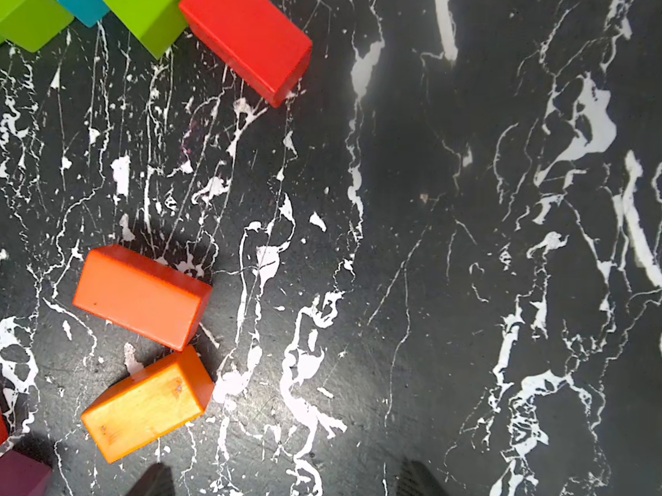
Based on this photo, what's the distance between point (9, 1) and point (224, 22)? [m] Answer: 0.10 m
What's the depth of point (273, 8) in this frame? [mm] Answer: 177 mm
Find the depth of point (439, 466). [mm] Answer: 238 mm
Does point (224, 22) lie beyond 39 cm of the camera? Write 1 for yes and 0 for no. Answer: 0
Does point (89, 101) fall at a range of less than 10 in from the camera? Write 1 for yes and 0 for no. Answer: 1
